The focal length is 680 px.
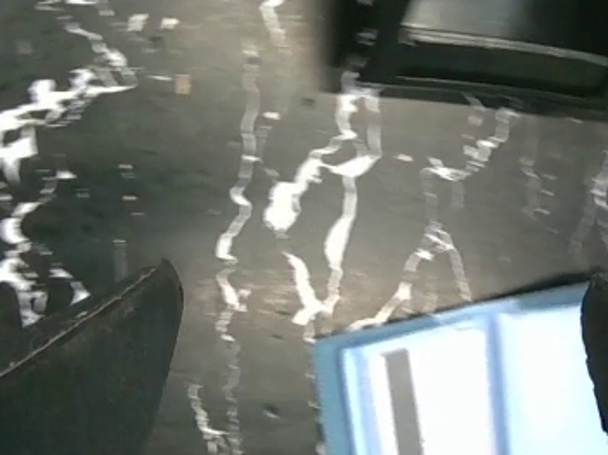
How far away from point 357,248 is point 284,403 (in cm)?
7.5

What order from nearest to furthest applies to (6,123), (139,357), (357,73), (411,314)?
(139,357) → (6,123) → (357,73) → (411,314)

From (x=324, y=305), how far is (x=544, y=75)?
5.32 inches

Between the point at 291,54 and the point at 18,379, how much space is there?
21.2 cm

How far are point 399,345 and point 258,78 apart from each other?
13.0 centimetres

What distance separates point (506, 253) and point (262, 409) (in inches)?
5.19

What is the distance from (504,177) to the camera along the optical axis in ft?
1.010

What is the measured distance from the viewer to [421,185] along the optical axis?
0.986 feet

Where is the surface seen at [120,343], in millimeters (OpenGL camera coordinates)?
(-31, -20, -122)

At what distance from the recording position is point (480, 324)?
12.18 inches

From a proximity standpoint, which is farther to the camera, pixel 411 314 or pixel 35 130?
pixel 411 314

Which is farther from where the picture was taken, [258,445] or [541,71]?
[258,445]

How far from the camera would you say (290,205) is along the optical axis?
0.290m

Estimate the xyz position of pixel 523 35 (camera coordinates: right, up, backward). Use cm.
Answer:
(10.0, 8.8, -29.7)

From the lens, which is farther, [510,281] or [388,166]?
[510,281]

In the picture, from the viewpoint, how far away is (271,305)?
295mm

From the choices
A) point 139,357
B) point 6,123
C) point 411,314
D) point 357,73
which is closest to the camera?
point 139,357

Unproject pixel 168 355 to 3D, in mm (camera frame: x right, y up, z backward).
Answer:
(-28, -27, -150)

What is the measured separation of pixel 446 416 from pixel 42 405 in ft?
0.797

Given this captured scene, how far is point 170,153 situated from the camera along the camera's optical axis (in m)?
0.277

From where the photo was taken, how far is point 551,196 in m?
0.314

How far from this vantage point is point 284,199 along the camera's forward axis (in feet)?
0.948

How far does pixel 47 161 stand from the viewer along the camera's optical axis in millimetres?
269
